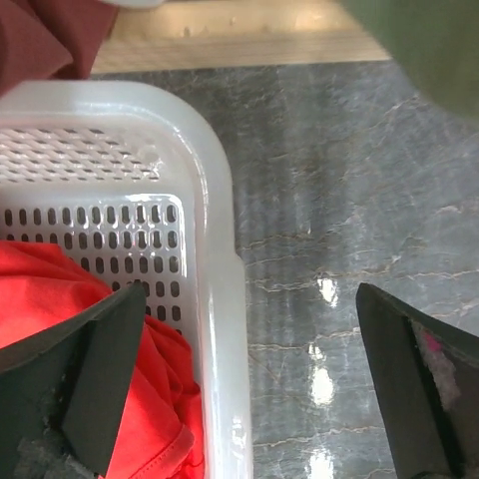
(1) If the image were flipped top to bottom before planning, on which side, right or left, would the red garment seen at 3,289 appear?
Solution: left
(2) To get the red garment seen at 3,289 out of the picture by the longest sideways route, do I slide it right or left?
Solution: right
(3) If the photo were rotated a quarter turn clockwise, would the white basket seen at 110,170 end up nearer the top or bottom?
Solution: top
